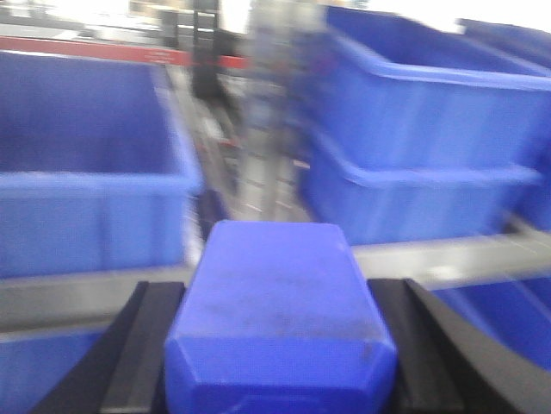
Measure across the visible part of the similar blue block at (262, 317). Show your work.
Actual span ≈ 4.1 cm
Endpoints: (176, 317), (381, 317)
Apparent span = 381 - 176 = 205 px
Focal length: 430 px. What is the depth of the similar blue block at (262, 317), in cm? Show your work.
Distance = focal length · actual span / apparent span = 430 · 4.1 / 205 = 8.6 cm
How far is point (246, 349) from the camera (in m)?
0.078
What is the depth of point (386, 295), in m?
0.107
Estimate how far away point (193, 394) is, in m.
0.072
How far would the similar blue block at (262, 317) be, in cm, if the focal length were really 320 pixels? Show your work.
Distance = focal length · actual span / apparent span = 320 · 4.1 / 205 = 6.4 cm
